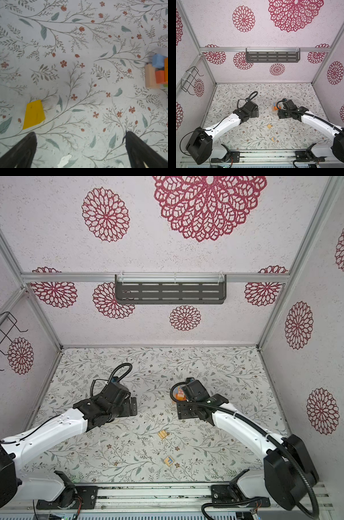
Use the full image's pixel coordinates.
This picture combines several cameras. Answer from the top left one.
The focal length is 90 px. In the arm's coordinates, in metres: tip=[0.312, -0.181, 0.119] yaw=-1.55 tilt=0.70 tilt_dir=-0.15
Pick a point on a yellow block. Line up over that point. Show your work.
Yellow block: at (33, 114)
Where the gripper would land: (73, 120)
Offset right in the image ≈ -0.075 m
Offset up in the image ≈ 0.016 m
Image right, in the arm's axes = (cos(yaw), sin(yaw)) = (cos(-1.55), sin(-1.55)) = (0.021, -1.000)
Image up, in the arm's axes = (-sin(yaw), cos(yaw)) = (1.000, 0.021)
Move = offset right · image right + offset up · image up = -0.075 · (0.021, -1.000) + 0.016 · (1.000, 0.021) = (0.014, 0.075) m
New position = tip + move = (0.312, -0.181) + (0.014, 0.075) = (0.326, -0.106) m
Distance to move = √(0.014² + 0.075²) = 0.076 m
Lined up before the move (within 0.02 m)? 0.076 ≥ 0.02, so no
